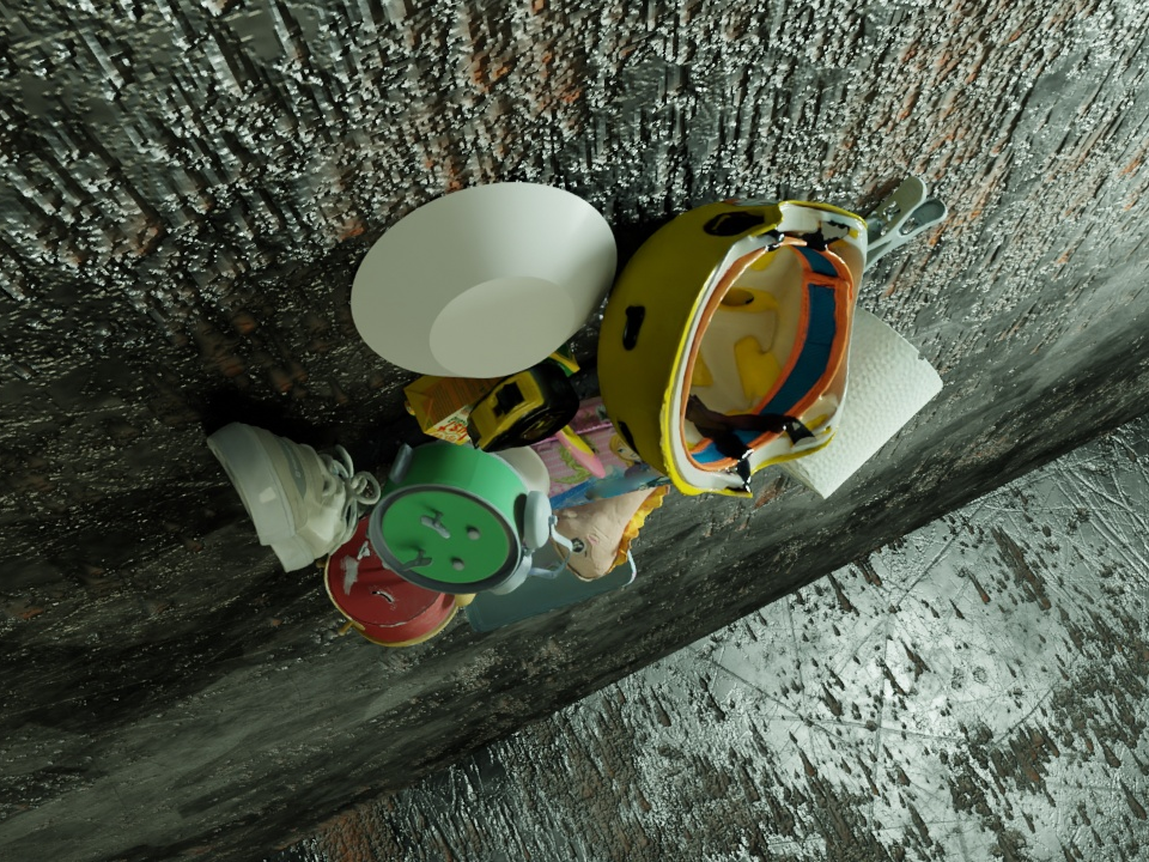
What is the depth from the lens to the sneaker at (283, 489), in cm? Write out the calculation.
Edges: (228, 424), (306, 567)
Physical span across the view: about 11.8 cm
Apparent span = sqrt((306 - 228)^2 + (567 - 424)^2) = 163 px
Focal length: about 1100 px
Distance = focal length * physical span / apparent span = 1100 * 11.8 / 163 = 79.6 cm
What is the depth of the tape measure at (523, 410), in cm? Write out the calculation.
Edges: (469, 436), (574, 388)
Physical span across the view: about 8.6 cm
Apparent span = sqrt((574 - 469)^2 + (436 - 388)^2) = 115 px
Distance = focal length * physical span / apparent span = 1100 * 8.6 / 115 = 82.3 cm
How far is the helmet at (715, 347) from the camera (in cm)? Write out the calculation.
Edges: (732, 202), (732, 496)
Physical span across the view: about 21.0 cm
Apparent span = 496 - 202 = 294 px
Distance = focal length * physical span / apparent span = 1100 * 21.0 / 294 = 78.6 cm
